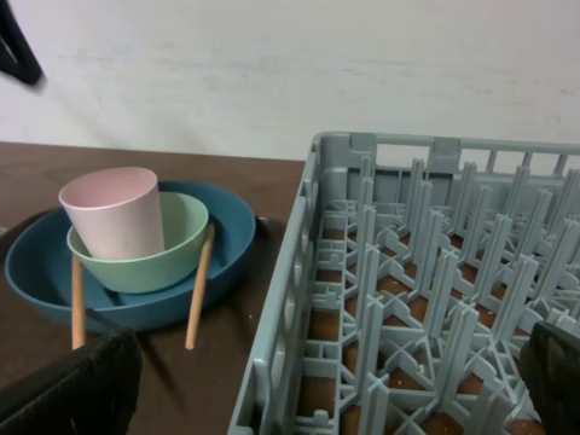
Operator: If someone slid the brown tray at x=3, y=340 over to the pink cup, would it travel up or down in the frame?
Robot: up
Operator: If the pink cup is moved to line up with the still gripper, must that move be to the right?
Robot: Yep
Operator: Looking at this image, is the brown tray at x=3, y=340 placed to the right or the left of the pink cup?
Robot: left
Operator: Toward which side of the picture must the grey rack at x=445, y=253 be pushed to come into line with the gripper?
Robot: left
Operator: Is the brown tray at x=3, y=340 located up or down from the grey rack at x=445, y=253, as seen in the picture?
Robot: down
